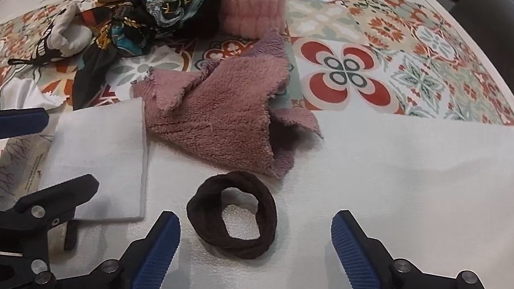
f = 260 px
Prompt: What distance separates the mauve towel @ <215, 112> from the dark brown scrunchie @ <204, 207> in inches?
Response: 2.1 in

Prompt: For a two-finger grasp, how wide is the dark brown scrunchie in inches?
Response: 1.8 in

